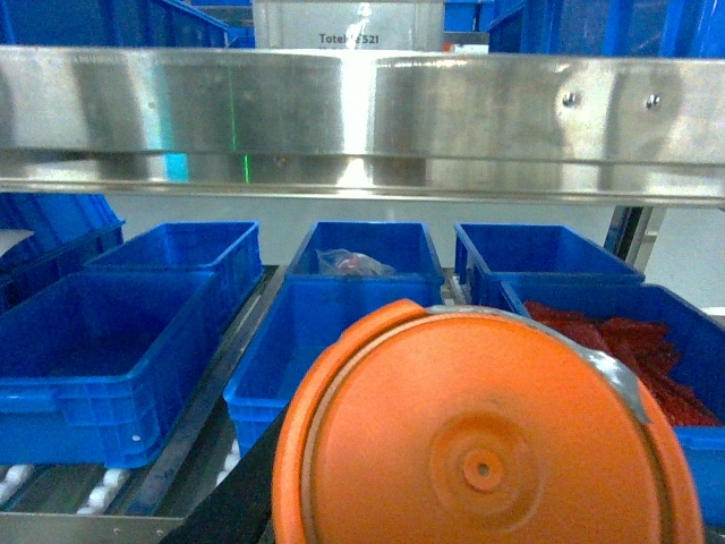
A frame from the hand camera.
How much farther into the scene does the point at (x=224, y=345) lie than the point at (x=40, y=314), in centimeters? Leave out the unit.
Answer: 16.4
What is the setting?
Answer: It looks like an industrial conveyor or sorting area with roller tracks.
How far away does the orange cap at (x=488, y=443) sit from the point where this was shot, in centimeters? Leave out the unit.
Answer: 8.0
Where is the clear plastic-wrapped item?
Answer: It is in a blue bin in the middle.
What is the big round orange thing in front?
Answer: It looks like the gripper's suction cup.
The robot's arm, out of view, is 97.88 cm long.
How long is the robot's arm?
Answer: 97.88 cm
I'd like the distance from the camera to the point at (x=28, y=269). [centimeters] Leave out the unit.
Answer: 101.9
